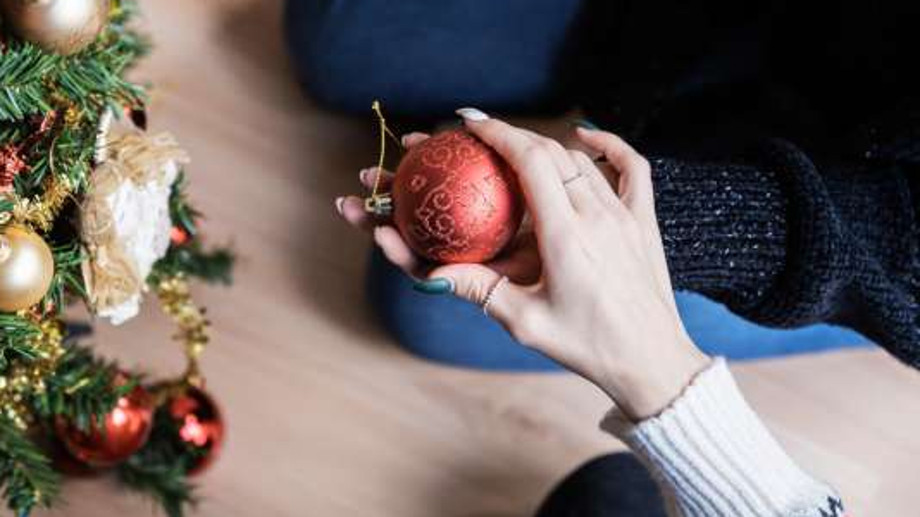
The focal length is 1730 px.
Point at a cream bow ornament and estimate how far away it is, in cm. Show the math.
Location: (128, 219)
Opposite edges: (105, 317), (147, 135)
Size in pixels = √((147 − 105)² + (317 − 135)²) = 187 px
True size ≈ 11.0 cm
Distance from the camera = focal length × true size ÷ size in pixels = 1730 × 11.0 ÷ 187 = 101.8 cm
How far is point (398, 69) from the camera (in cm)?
138.2
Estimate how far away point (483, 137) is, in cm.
94.4
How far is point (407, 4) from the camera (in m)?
1.361
